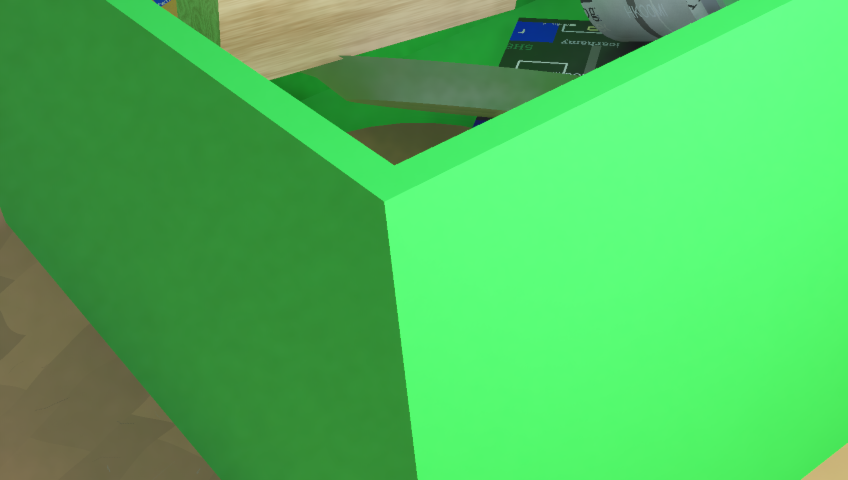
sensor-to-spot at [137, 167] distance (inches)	14.8
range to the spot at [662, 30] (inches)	25.6
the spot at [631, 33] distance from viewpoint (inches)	26.6
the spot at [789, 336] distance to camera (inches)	15.2
